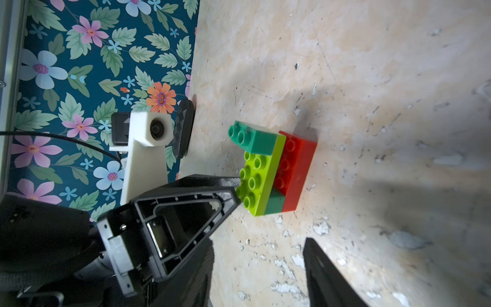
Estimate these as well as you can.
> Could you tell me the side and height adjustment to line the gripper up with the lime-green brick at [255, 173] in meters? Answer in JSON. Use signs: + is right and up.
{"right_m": 0.001, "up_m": 0.011}
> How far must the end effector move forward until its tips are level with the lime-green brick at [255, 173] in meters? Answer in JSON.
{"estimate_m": 0.052}
